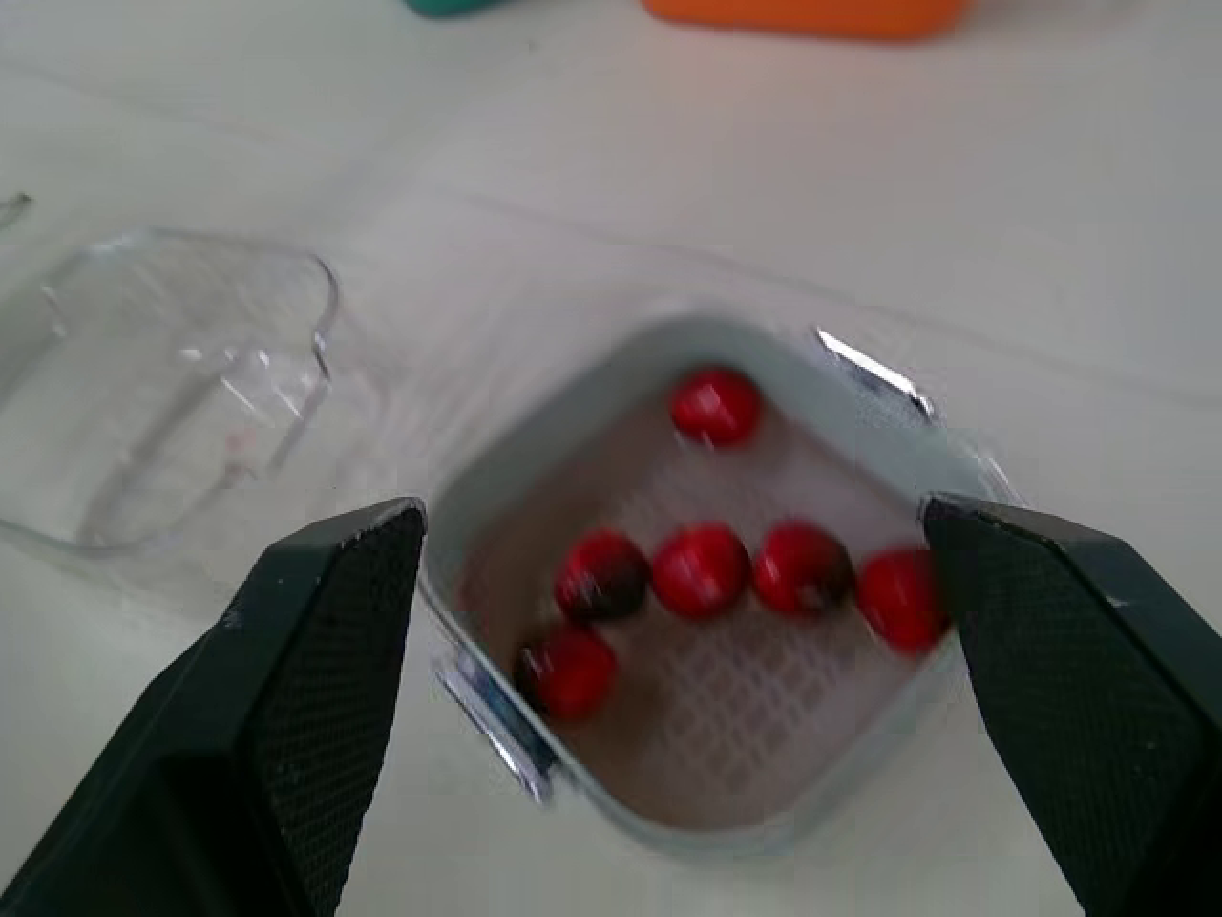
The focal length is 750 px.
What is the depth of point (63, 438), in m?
0.39
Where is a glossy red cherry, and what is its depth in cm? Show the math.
Position in the image: (804, 568)
Opposite edges: (760, 550), (847, 594)
Size in the image = √((847 − 760)² + (594 − 550)²) = 97 px
Real size ≈ 3.0 cm
Depth = focal length × real size ÷ size in the image = 750 × 3.0 ÷ 97 = 23.2 cm
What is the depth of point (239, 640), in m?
0.06
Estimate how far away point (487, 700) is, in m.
0.21
